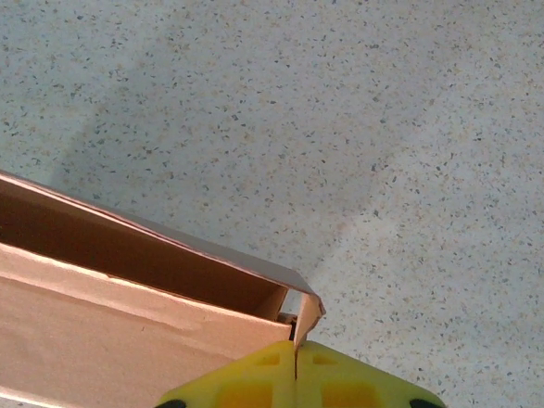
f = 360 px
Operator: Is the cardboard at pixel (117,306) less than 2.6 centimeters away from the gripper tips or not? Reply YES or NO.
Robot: NO
